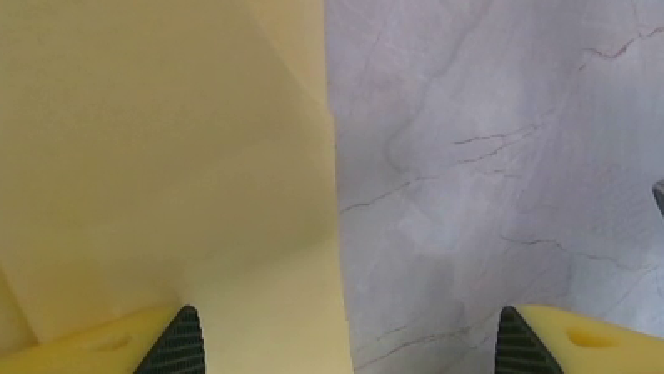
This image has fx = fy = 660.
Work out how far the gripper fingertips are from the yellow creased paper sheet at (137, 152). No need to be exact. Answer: 4 cm.
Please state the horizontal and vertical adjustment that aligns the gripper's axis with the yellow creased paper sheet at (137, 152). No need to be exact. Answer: Left 3 cm and up 3 cm.
